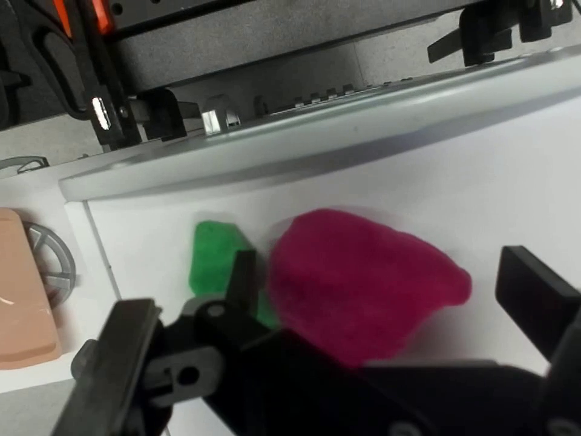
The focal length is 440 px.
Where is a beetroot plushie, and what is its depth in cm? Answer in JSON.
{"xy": [361, 284], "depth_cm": 14.6}
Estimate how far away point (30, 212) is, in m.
0.592
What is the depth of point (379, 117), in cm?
12.5
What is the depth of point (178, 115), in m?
0.383
